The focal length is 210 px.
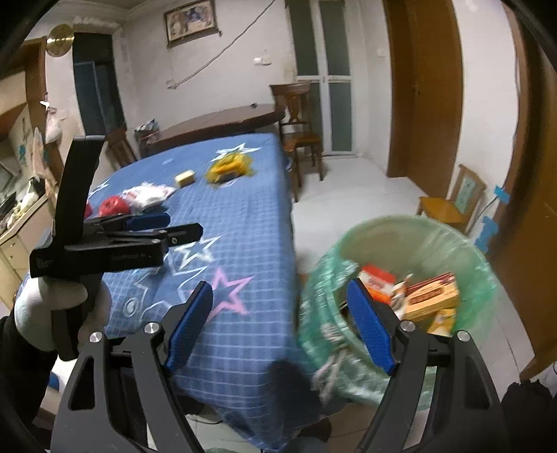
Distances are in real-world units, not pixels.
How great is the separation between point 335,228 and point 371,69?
1735mm

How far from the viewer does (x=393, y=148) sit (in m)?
1.680

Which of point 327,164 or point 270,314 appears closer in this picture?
point 270,314

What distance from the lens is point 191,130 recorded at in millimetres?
1139

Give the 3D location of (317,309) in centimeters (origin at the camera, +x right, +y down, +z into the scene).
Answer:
(3.7, 7.9, 20.8)

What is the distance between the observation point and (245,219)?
1.040 feet

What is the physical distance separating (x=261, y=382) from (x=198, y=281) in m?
0.134

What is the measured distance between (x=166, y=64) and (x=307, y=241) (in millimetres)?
2297

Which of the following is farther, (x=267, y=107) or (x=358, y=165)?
(x=358, y=165)

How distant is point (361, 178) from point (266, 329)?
197.0 cm

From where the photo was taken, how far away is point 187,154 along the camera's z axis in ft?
2.148

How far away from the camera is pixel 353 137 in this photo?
222.8 centimetres

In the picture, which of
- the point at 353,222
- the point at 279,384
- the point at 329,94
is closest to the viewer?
the point at 279,384

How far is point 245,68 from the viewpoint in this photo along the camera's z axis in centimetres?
166.5

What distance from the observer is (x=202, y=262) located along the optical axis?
0.255 m

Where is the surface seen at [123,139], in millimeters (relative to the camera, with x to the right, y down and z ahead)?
(-1508, -882, 1494)

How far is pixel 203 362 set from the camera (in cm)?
15.7
